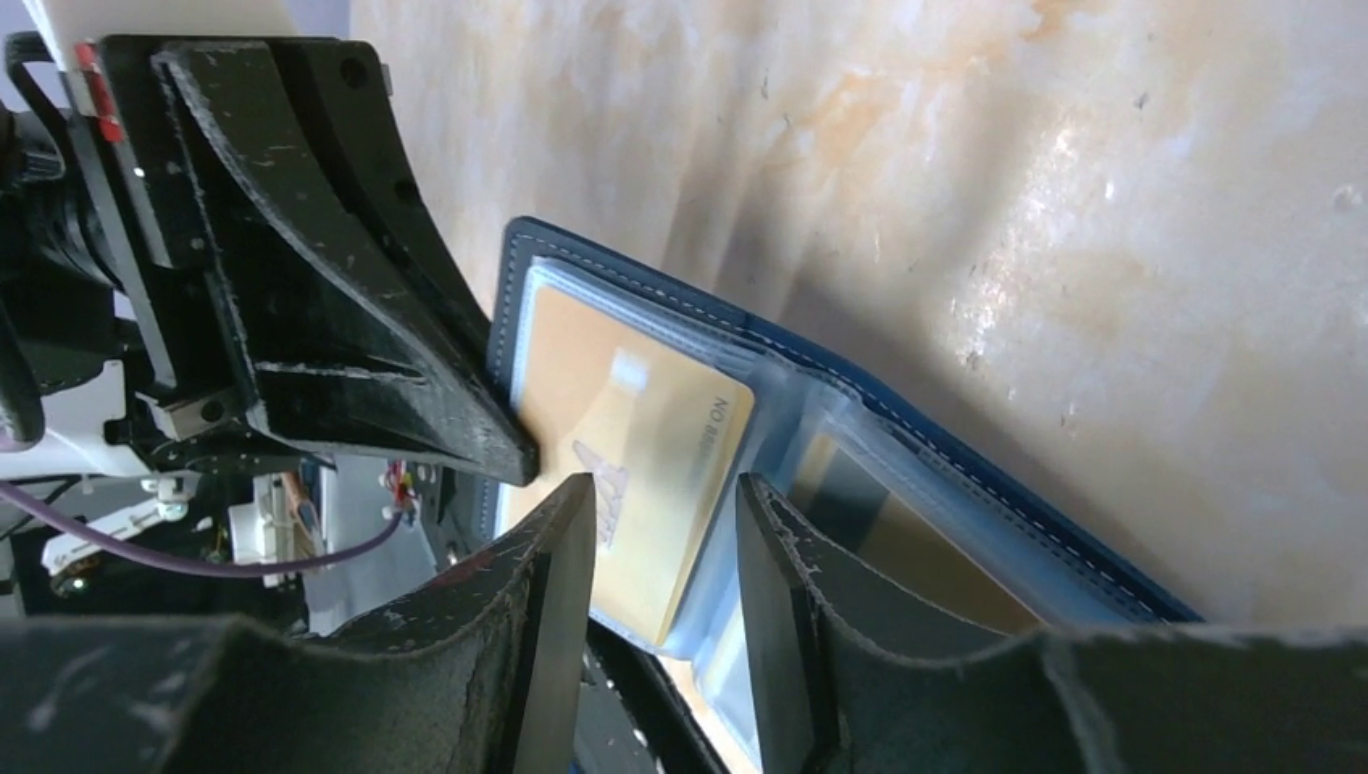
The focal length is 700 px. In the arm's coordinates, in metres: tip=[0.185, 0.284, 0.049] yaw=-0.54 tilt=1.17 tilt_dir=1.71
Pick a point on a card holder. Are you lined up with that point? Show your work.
Card holder: pixel (891, 484)
Where the gripper would land if lowered straight down: (673, 486)
Offset right in the image ≈ 0.042 m
Offset up in the image ≈ 0.006 m
Image right, in the arm's axes = (cos(yaw), sin(yaw)) = (cos(-0.54), sin(-0.54)) = (0.858, -0.514)
Image up, in the arm's axes = (-sin(yaw), cos(yaw)) = (0.514, 0.858)
Move = offset right × image right + offset up × image up = 0.042 × (0.858, -0.514) + 0.006 × (0.514, 0.858) = (0.039, -0.016) m
Target = tip + move = (0.185, 0.284) + (0.039, -0.016) = (0.224, 0.268) m
Distance to move = √(0.039² + (-0.016)²) = 0.042 m
Lined up (within 0.02 m)? 0.042 ≥ 0.02, so no
